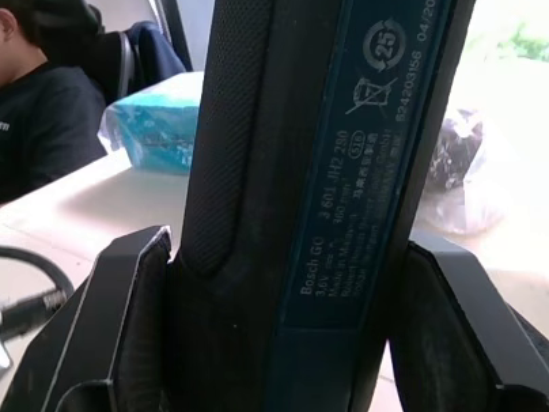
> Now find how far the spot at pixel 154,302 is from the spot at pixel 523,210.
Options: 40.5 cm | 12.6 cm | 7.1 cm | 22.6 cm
40.5 cm
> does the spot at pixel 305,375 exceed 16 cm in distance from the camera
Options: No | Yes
No
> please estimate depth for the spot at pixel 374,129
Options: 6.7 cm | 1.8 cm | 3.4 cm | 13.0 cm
6.7 cm
